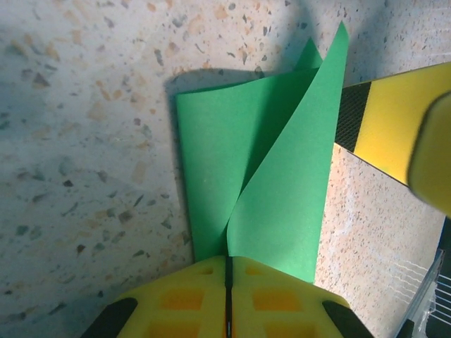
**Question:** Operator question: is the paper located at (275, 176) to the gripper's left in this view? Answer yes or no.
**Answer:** No.

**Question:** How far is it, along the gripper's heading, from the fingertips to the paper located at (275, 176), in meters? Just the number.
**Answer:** 0.014

